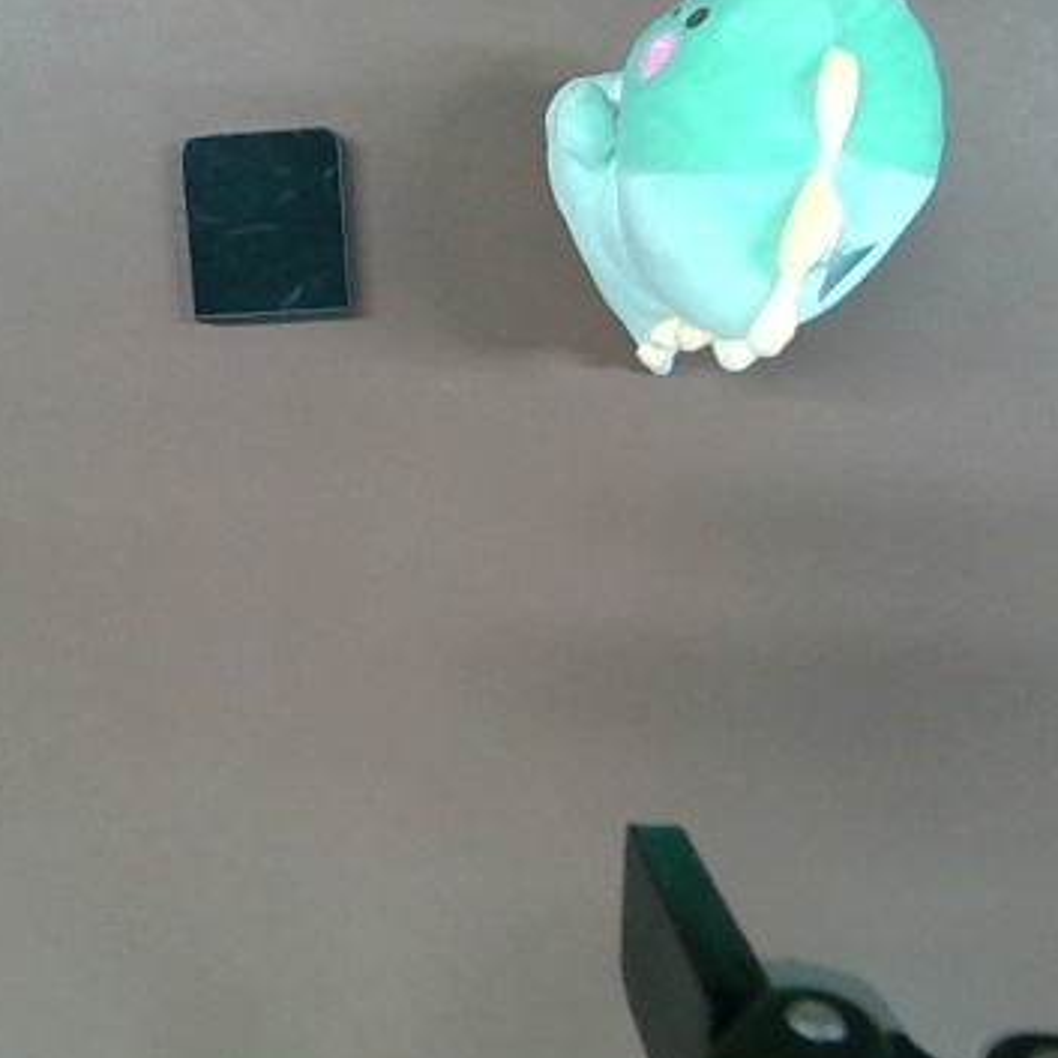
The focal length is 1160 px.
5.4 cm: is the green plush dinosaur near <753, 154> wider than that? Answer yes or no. yes
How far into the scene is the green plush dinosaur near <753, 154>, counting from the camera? 0.354 m
